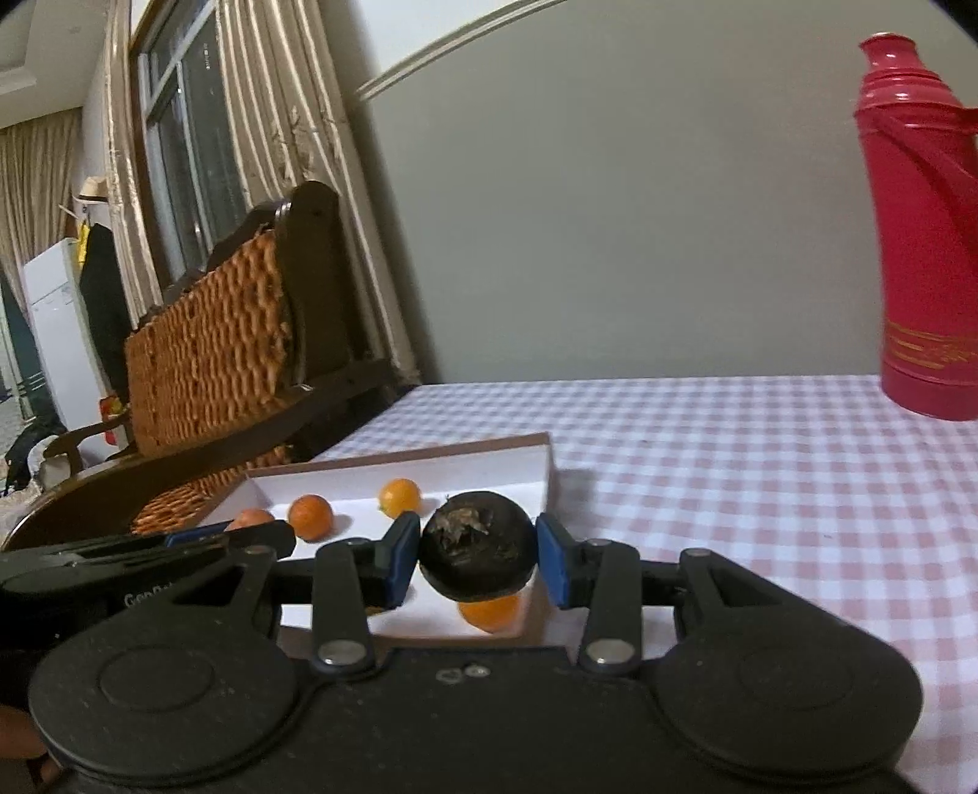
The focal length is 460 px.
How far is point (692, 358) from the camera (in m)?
0.537
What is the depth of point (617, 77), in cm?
43.3
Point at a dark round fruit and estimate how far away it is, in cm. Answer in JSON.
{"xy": [477, 553], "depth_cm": 12.6}
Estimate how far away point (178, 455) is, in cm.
46.5
